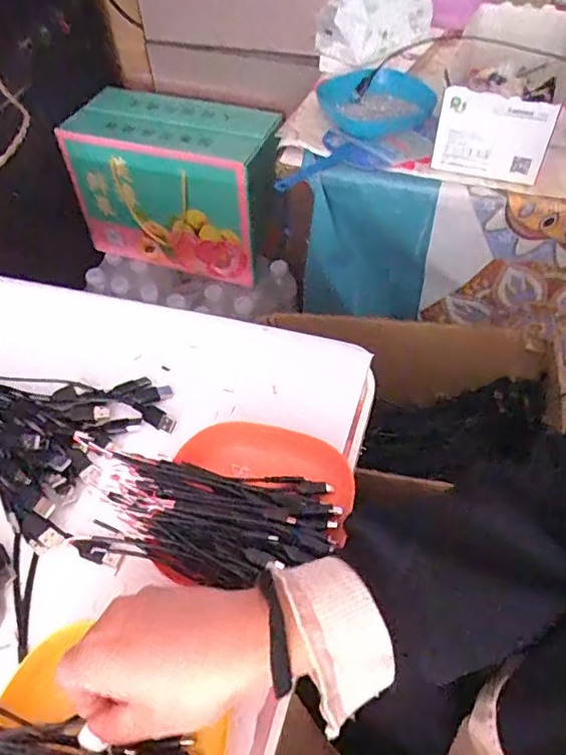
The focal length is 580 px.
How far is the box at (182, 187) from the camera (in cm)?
99.9
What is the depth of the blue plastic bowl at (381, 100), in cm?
75.3
